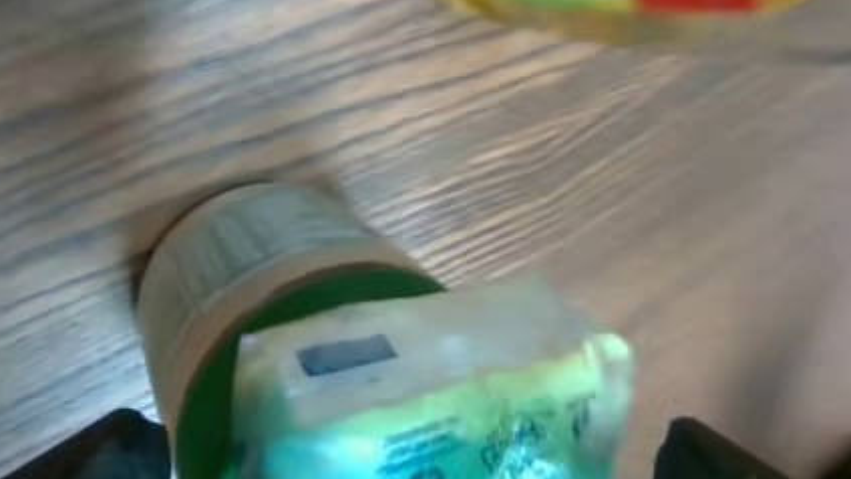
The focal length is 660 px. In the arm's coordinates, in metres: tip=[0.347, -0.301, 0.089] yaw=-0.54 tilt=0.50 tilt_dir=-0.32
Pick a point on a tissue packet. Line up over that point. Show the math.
Tissue packet: pixel (433, 435)
Where the gripper would land: (398, 445)
Error right in the picture ~ -0.004 m
Error up in the picture ~ 0.014 m
Picture right, in the arm's axes = (cos(yaw), sin(yaw)) = (cos(-0.54), sin(-0.54)) = (0.858, -0.514)
Picture up, in the arm's axes = (-sin(yaw), cos(yaw)) = (0.514, 0.858)
Move = error right * picture right + error up * picture up = -0.004 * (0.858, -0.514) + 0.014 * (0.514, 0.858) = (0.004, 0.014) m
Target = tip + move = (0.347, -0.301) + (0.004, 0.014) = (0.351, -0.287) m
Length of the move = sqrt(0.004**2 + 0.014**2) = 0.015 m
Lined up to begin with (within 0.02 m)? 0.015 < 0.02, so yes
